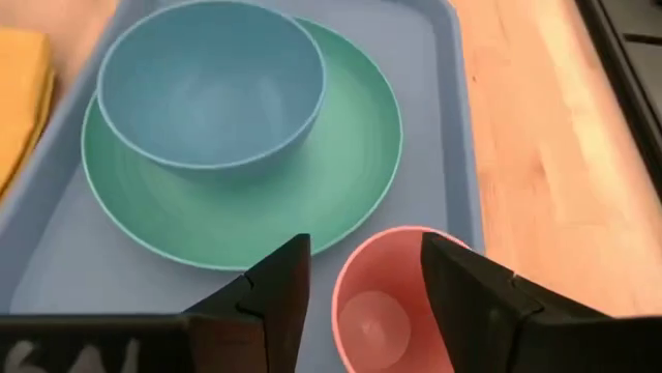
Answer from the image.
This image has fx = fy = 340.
sideways offset of the tray near <77, 269> from fingertips	left 7.7 in
in-hand camera vertical offset from the gripper's centerline to the napkin near <26, 70>	up 2.0 in
the tray near <77, 269> approach-axis distance ahead of gripper	4.2 in
the napkin near <26, 70> L/R of the fingertips	left
TCP to the bowl near <212, 82> along tool axis	7.9 in
the bowl near <212, 82> sideways correction	left 4.4 in
the napkin near <26, 70> approach depth from the fingertips	8.0 in
